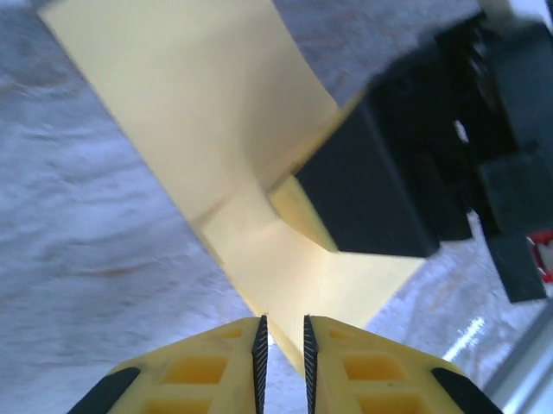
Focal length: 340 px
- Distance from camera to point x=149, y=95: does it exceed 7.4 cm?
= yep
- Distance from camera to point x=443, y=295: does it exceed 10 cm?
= yep
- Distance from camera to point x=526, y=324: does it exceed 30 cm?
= nope
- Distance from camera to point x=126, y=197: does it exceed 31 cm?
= nope
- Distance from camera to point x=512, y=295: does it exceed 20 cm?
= nope
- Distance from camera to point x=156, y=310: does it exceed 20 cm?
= nope
